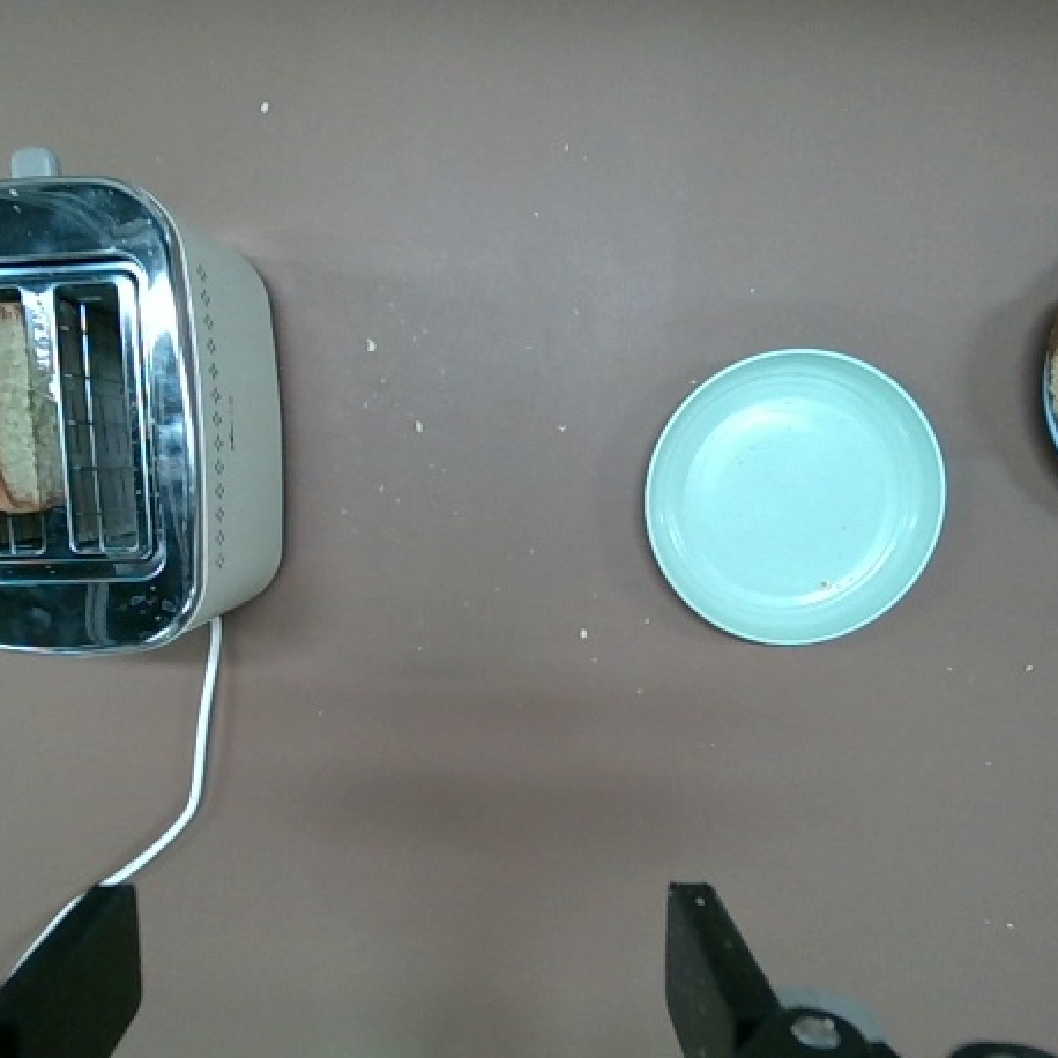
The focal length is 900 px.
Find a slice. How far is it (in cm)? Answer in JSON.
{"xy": [5, 416], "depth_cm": 43.1}
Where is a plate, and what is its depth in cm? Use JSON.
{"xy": [795, 486], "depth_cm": 60.9}
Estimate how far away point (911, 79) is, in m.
0.58
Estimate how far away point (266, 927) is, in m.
0.69
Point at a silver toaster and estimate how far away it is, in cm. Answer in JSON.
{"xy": [144, 317], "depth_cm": 45.2}
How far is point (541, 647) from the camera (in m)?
0.64
